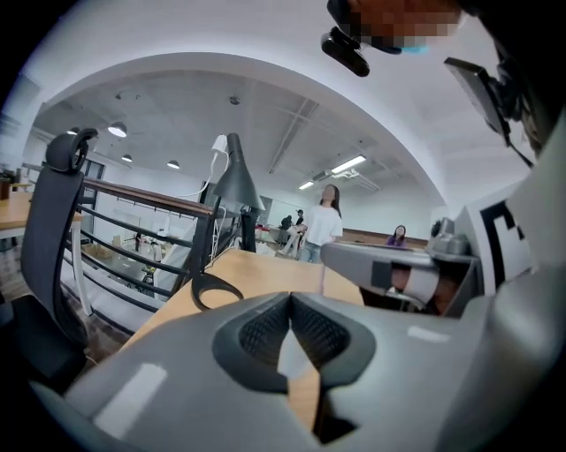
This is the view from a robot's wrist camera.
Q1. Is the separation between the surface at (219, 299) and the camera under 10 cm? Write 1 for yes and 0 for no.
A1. 0

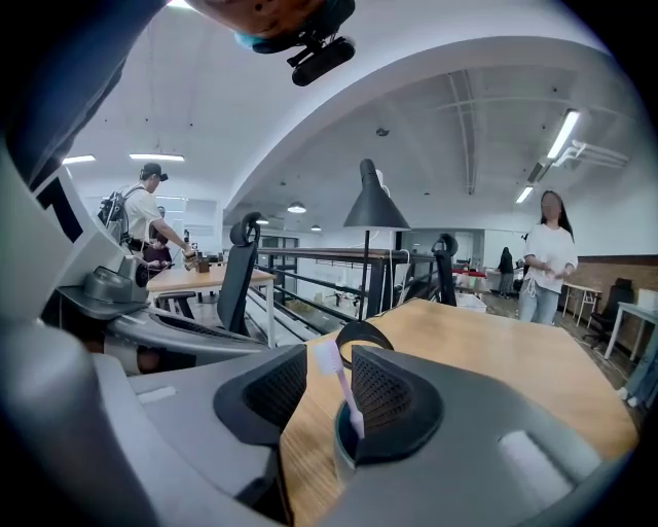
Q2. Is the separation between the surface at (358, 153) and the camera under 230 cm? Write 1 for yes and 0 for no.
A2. 0

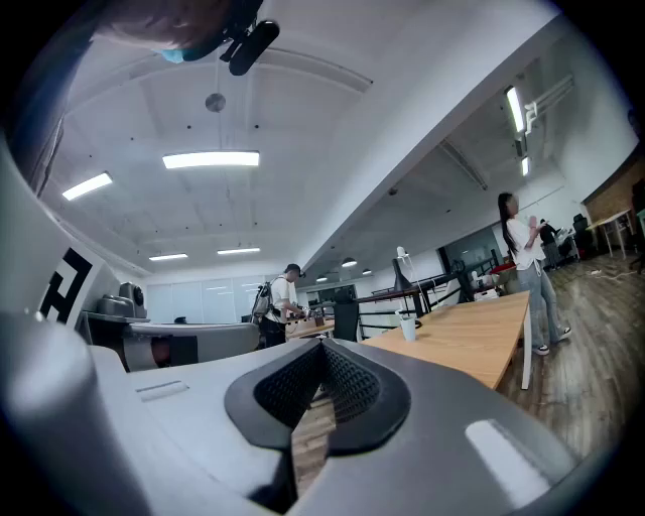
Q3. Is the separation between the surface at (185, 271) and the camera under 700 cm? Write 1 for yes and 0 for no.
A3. 1

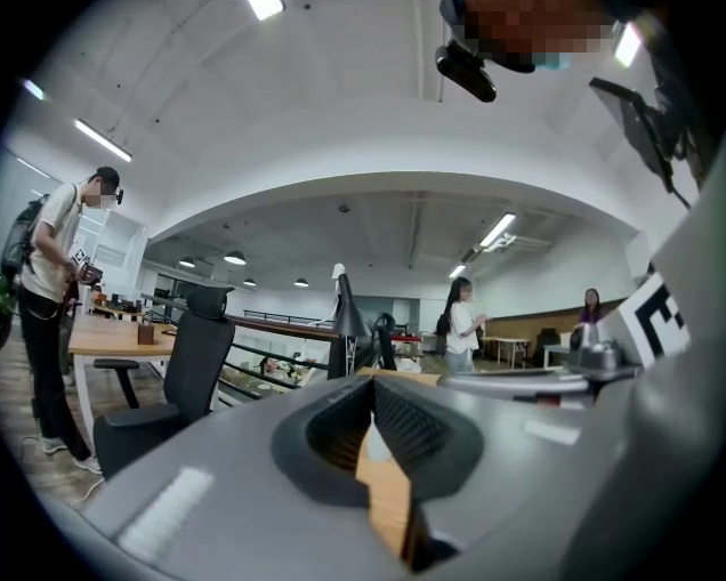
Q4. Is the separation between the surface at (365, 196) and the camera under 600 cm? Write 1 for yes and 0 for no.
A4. 1

